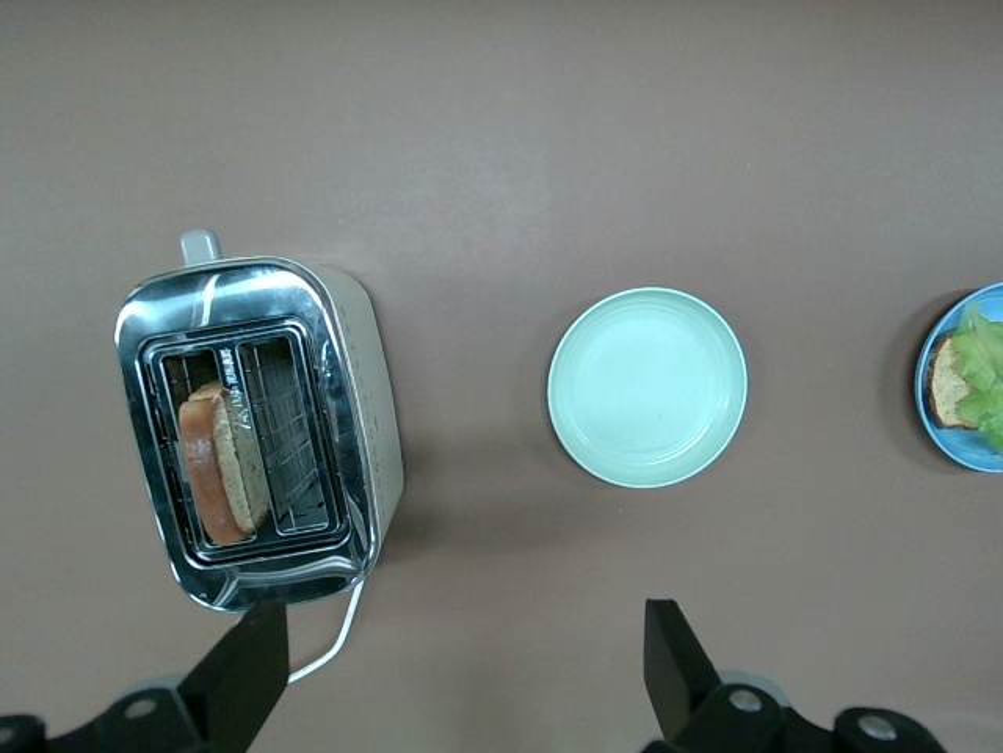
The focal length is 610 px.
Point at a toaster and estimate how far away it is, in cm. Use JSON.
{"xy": [270, 328], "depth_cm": 40.8}
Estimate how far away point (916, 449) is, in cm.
64.3
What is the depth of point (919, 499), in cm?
65.1
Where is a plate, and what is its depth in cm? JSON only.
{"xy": [649, 380], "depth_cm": 61.1}
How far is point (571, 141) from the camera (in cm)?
57.9
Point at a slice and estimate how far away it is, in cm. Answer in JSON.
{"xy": [224, 466], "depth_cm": 38.7}
